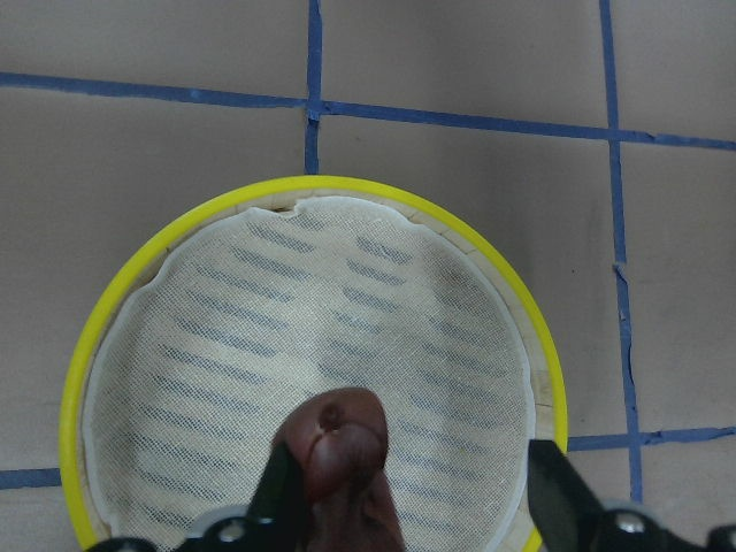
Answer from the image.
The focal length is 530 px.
### Report the depth value at the top tray seen at (449, 391). [meters] Tell me briefly.
Maybe 0.279 metres.

### Depth to the spot at (340, 54), please. [meters] Tell me briefly.
0.380 metres or so.

### Is the spot at (472, 60) less than 0.2 metres from the camera?
no

### Tell me the depth offset from the spot at (113, 352) to the spot at (512, 171). [meters] Tell me briefly.
0.164 metres farther.

### Give the depth of the spot at (199, 215) relative to the camera. [meters] Tell me briefly.
It's 0.241 metres away.

